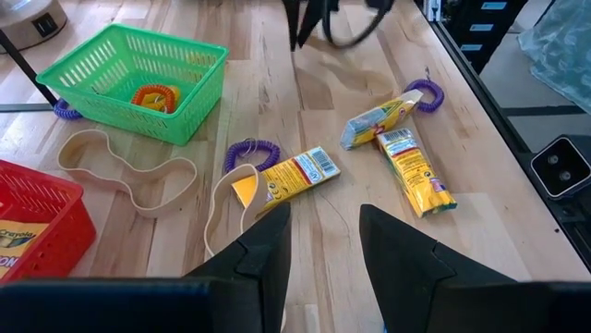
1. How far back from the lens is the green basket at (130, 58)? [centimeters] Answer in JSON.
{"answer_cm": 36.4}
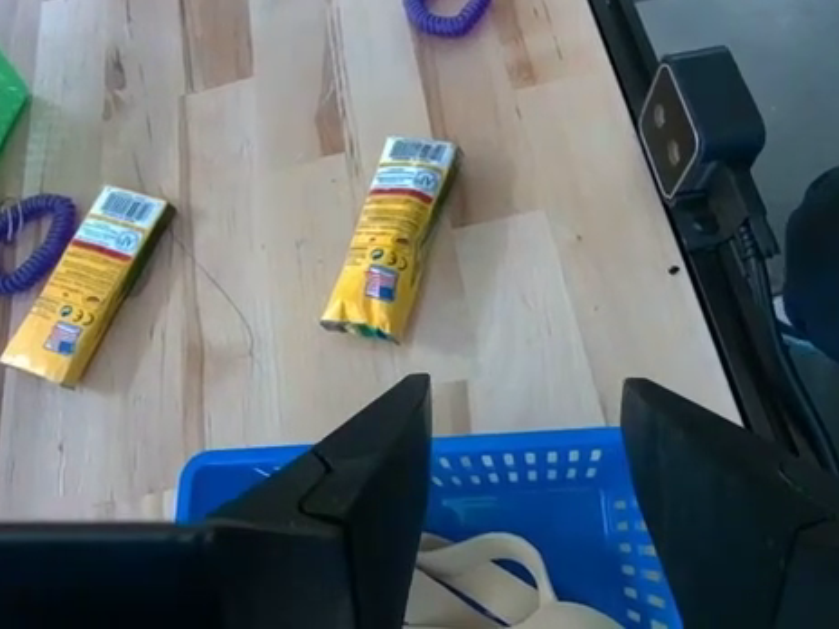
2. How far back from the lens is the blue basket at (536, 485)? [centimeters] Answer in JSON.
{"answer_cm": 21.9}
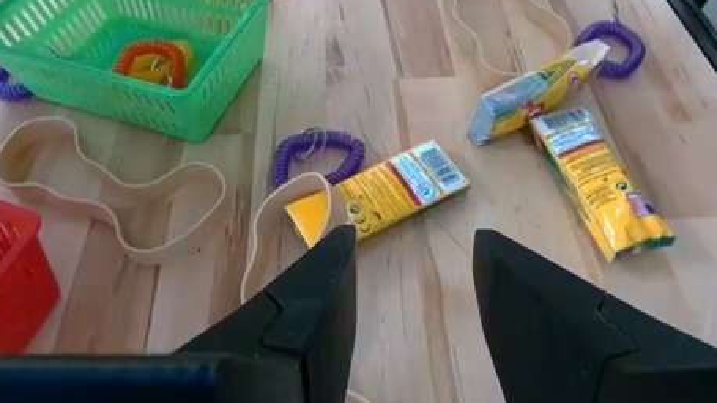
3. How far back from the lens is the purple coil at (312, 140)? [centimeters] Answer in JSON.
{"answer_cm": 30.9}
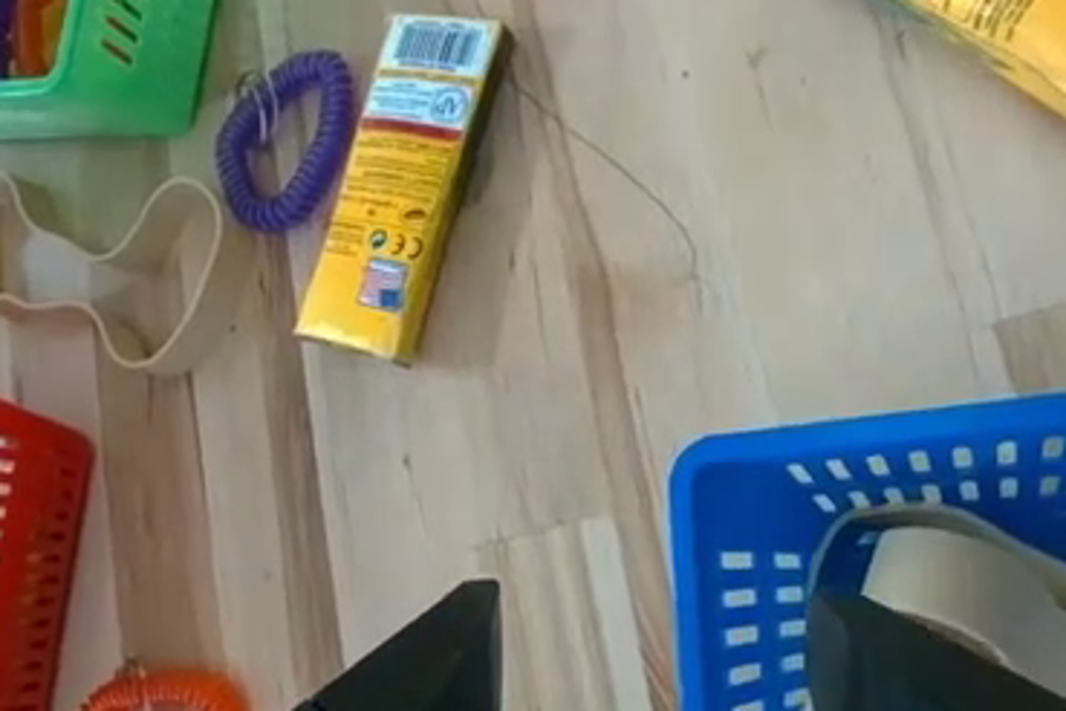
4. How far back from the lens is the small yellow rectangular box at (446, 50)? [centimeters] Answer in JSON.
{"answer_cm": 25.4}
